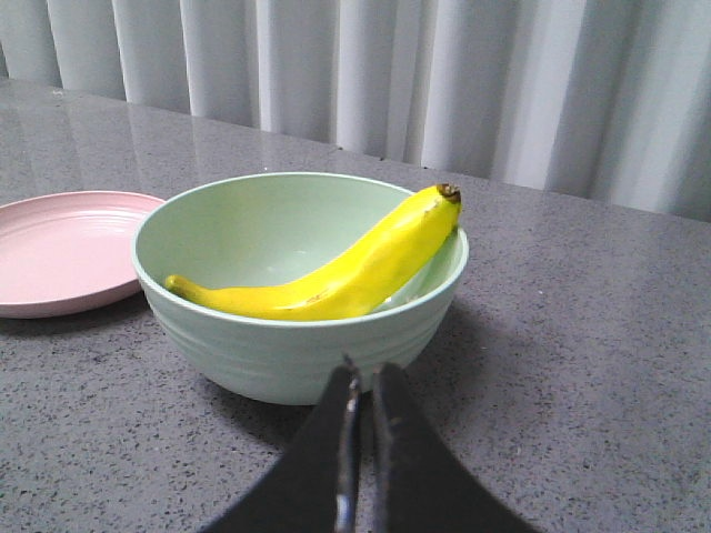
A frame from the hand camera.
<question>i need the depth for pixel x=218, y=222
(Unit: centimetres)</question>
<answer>39.2 centimetres</answer>
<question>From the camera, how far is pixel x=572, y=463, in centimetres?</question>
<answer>30.2 centimetres</answer>
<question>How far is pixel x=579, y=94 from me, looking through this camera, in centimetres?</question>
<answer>61.6 centimetres</answer>
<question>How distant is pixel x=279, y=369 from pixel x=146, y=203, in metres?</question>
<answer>0.328 metres</answer>
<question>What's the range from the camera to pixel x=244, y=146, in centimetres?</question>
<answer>76.8 centimetres</answer>
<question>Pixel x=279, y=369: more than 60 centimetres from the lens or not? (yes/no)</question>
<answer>No</answer>
